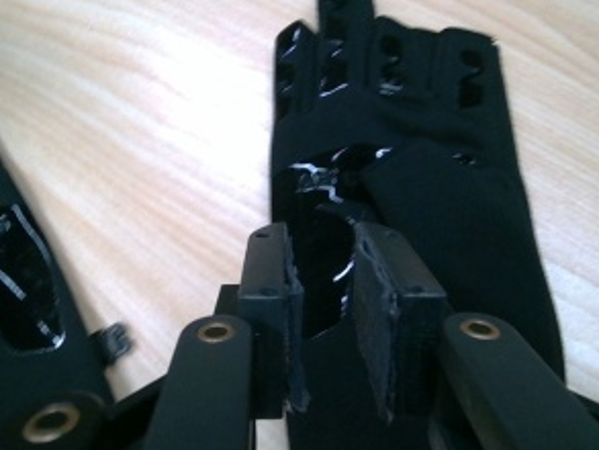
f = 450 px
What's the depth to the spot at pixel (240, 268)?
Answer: 0.173 meters.
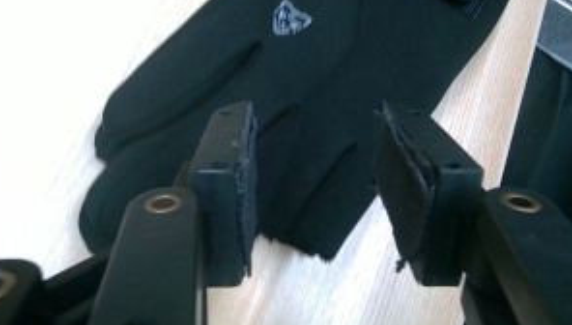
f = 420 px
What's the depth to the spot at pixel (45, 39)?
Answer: 0.164 meters.
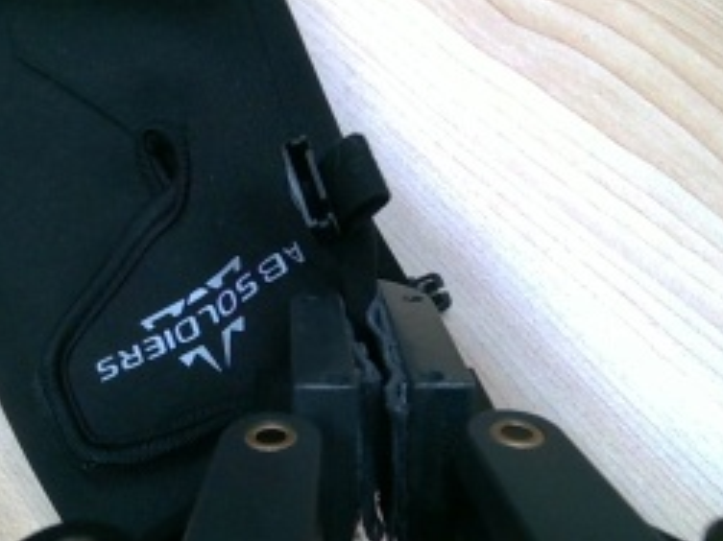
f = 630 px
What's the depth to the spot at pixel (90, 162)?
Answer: 0.134 meters.
